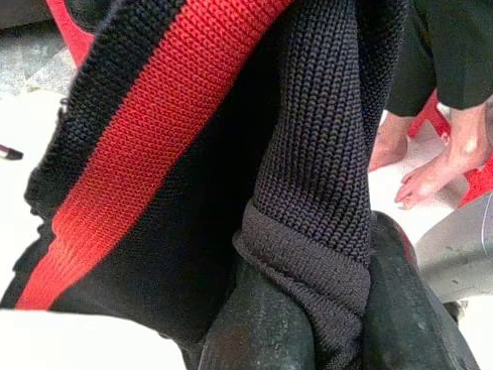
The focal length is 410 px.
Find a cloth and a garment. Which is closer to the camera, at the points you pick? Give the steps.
Cloth: pixel (165, 159), depth ≈ 6.7 cm
Garment: pixel (464, 16), depth ≈ 58.7 cm
Comparison: 6.7 < 58.7
Closer to the camera: cloth
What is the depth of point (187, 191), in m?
0.073
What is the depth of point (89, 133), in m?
0.062
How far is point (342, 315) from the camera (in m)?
0.062
